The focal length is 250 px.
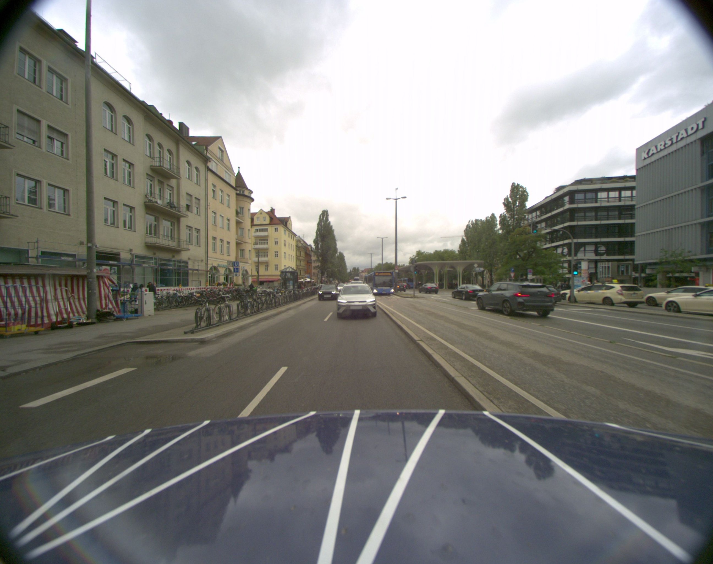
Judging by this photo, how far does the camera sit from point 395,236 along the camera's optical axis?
3806 cm

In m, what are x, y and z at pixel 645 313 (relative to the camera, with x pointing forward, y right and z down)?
(13.64, 15.66, 1.55)

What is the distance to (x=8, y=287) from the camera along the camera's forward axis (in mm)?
7829

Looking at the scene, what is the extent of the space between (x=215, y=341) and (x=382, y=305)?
11210 millimetres

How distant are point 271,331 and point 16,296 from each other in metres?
7.79

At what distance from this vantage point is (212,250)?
35141 mm

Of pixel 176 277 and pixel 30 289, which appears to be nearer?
pixel 30 289

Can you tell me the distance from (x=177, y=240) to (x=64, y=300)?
20333mm

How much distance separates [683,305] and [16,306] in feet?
90.5

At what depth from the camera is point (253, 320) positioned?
11.3 m

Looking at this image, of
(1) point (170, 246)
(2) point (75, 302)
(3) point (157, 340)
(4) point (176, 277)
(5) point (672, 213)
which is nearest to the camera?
(3) point (157, 340)

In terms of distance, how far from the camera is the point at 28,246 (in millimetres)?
15428

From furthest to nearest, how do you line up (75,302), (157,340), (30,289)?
1. (75,302)
2. (30,289)
3. (157,340)

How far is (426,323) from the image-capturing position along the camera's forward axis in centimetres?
945

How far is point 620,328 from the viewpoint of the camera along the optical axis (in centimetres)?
947

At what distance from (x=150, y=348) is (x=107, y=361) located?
3.35 ft

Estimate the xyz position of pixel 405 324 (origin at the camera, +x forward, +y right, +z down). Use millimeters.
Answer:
(9420, 1804, 1496)

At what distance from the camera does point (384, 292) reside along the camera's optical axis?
3041cm

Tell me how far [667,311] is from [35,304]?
2793 cm

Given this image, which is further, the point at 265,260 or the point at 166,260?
the point at 265,260

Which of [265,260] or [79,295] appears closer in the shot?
[79,295]

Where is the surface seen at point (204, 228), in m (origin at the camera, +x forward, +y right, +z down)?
(33.32, -20.36, -7.46)

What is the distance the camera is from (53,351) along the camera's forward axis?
6.32 meters
